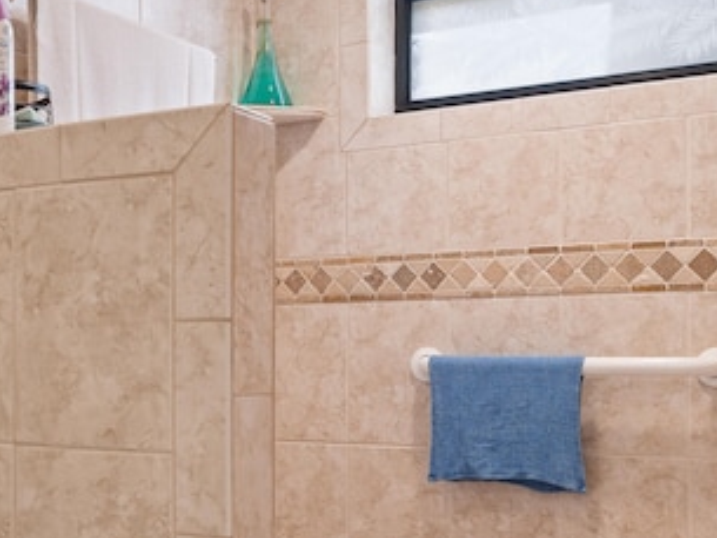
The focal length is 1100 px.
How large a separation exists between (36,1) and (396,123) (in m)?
0.91

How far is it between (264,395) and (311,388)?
122cm

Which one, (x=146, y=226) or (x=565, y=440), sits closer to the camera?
(x=146, y=226)

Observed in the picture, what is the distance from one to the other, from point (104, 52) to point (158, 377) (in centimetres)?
85

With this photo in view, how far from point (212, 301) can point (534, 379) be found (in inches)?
42.1

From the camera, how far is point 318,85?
102 inches

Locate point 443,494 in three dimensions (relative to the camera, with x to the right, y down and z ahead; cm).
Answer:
(18, 47, 233)

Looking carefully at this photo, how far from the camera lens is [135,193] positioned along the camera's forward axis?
131 cm

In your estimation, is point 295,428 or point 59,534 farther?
point 295,428

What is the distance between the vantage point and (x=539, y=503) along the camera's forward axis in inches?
89.1

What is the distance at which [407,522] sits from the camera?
2.36 meters

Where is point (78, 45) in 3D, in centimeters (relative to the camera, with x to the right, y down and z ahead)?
(-48, -38, 187)

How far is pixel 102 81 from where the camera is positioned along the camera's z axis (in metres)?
1.91

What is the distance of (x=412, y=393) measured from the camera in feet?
7.81

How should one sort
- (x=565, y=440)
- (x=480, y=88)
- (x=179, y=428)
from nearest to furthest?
(x=179, y=428), (x=565, y=440), (x=480, y=88)

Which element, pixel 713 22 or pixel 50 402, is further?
pixel 713 22

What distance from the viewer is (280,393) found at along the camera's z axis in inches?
100

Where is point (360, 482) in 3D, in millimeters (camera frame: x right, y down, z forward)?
(4, 470, 2413)

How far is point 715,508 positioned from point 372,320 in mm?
777

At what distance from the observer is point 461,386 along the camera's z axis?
223 cm

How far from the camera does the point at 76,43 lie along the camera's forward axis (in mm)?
1865

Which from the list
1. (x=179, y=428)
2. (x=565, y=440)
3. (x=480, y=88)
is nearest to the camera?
(x=179, y=428)

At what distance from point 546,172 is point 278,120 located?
621 mm
